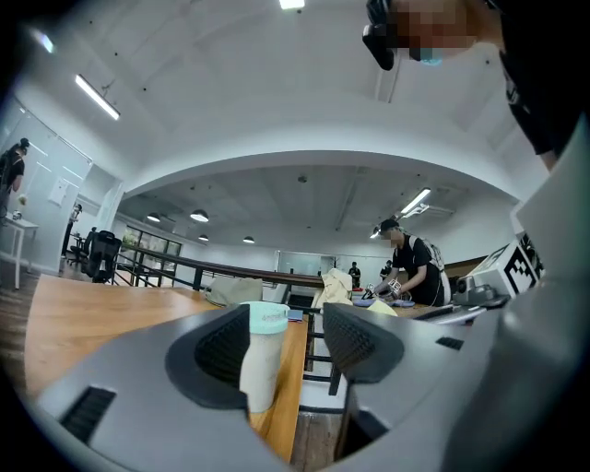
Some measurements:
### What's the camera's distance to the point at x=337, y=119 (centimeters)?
approx. 133.7 cm

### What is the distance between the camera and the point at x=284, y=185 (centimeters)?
approx. 368.2 cm

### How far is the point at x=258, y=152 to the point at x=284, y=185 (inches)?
approx. 96.0 in

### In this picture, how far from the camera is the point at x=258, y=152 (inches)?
approx. 51.3 in

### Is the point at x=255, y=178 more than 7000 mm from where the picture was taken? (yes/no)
no

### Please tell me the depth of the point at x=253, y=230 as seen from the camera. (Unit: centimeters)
approx. 577.4 cm

